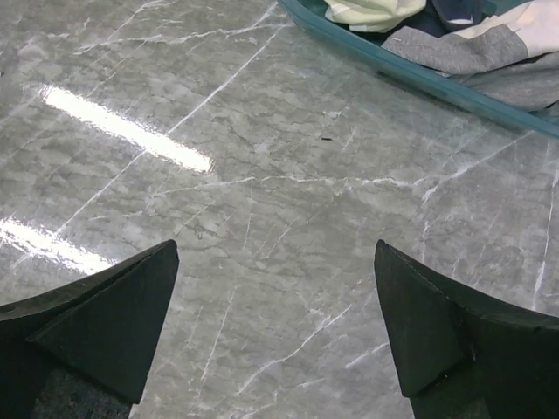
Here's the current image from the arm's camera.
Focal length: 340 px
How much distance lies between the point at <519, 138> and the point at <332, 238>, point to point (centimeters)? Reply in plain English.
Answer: distance from the point at <519, 138> to the point at <332, 238> is roughly 22.4 cm
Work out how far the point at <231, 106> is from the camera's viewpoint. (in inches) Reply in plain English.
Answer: The point at <231, 106> is at a depth of 12.8 in.
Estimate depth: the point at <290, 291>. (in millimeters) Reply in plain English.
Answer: The z-distance from the camera to the point at <290, 291> is 319 mm.
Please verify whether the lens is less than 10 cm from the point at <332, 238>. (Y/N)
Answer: N
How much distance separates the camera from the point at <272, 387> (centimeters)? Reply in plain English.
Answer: The estimated depth of the point at <272, 387> from the camera is 31.1 cm.
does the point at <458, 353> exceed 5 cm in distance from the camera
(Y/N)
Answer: Y
